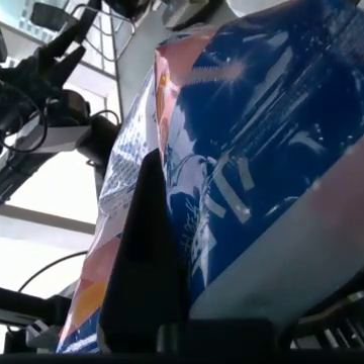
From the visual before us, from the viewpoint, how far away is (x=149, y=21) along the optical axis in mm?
2793

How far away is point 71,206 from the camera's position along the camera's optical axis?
6.940 ft

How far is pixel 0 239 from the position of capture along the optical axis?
179.2 centimetres

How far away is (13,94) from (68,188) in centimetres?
172.6

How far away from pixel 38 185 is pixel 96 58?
5.156 ft

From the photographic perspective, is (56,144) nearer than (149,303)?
No

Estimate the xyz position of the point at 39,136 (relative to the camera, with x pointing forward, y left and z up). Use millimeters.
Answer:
(536, 240, 77)

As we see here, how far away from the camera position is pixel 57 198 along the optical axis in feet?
6.825

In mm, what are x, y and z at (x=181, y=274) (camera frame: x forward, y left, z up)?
(77, 0, -21)

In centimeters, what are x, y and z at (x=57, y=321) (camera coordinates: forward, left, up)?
(39.9, 15.6, -17.5)

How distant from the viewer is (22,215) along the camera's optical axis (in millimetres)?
1823

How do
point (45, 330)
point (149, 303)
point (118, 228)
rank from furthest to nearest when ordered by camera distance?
point (45, 330)
point (118, 228)
point (149, 303)

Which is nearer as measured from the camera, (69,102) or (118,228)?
(118,228)

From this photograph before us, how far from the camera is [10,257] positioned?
1.771m

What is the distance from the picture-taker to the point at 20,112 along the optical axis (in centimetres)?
52.4

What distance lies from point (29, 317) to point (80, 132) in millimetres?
315

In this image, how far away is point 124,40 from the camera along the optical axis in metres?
3.134

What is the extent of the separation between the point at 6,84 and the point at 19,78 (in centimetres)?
2.3

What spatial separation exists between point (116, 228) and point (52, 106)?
18.92 inches

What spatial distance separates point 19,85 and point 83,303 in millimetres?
503

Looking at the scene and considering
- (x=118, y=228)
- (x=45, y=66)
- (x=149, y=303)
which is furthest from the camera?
(x=45, y=66)

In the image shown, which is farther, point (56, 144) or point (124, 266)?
point (56, 144)

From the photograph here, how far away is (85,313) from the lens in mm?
103
